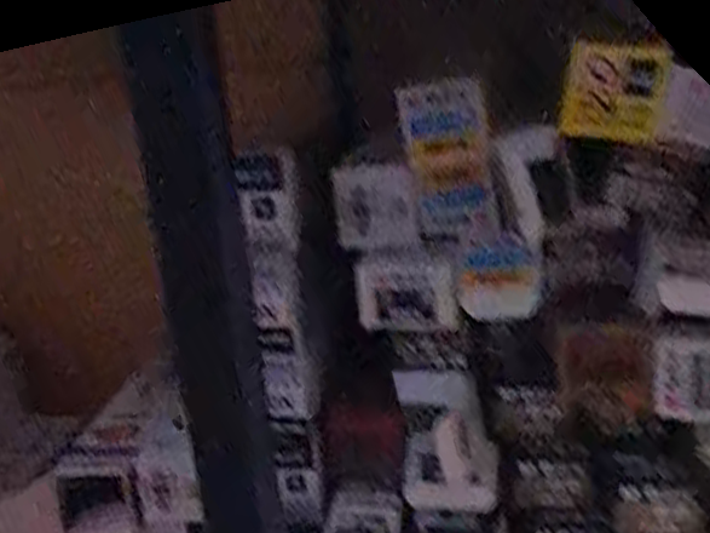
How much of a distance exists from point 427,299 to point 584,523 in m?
0.15

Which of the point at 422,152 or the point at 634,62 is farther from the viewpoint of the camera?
the point at 422,152

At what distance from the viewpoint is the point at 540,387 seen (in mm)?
479

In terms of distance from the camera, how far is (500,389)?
1.592 ft

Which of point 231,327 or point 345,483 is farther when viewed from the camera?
point 345,483

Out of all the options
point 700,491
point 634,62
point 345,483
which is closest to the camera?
point 634,62

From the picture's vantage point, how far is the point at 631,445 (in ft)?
1.51

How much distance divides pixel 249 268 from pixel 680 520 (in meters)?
0.26

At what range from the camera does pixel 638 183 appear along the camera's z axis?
451 mm

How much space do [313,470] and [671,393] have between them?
0.20m

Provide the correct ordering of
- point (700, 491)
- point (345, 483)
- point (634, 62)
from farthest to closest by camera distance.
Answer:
point (345, 483) → point (700, 491) → point (634, 62)

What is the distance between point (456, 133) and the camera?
443 mm

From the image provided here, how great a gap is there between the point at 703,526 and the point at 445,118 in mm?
251

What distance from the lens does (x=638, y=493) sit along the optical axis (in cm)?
46.0

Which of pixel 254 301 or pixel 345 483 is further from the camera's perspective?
pixel 345 483

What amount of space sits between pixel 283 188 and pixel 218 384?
0.371 feet

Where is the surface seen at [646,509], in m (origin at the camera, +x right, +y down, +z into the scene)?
(0.152, 0.127, 0.457)

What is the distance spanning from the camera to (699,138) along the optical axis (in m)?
0.44

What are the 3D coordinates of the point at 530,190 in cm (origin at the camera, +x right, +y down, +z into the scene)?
(8.7, -3.8, 43.5)

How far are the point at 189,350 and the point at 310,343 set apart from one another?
0.230ft

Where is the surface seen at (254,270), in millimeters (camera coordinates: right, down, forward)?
(-52, 2, 449)

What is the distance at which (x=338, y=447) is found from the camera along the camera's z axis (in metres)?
0.51

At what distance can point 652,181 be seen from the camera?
45.2 cm
